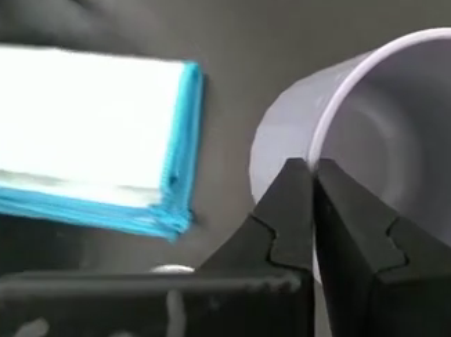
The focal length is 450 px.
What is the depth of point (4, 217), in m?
0.274
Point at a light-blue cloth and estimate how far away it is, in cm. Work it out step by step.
Position in the image: (38, 133)
Opposite edges: (16, 214), (33, 47)
Size in pixels = √((33 − 16)² + (214 − 47)²) = 168 px
True size ≈ 10.4 cm
Distance = focal length × true size / size in pixels = 450 × 10.4 / 168 = 27.9 cm
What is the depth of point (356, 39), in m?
0.287
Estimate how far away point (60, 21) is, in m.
0.302
